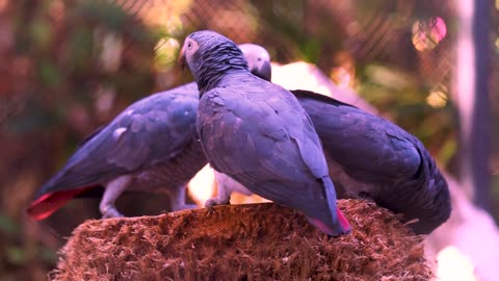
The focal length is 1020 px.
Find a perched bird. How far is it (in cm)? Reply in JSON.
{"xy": [135, 152], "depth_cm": 111.6}
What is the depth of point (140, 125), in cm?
112.7
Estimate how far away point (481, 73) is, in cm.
113.8
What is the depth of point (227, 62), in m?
0.988
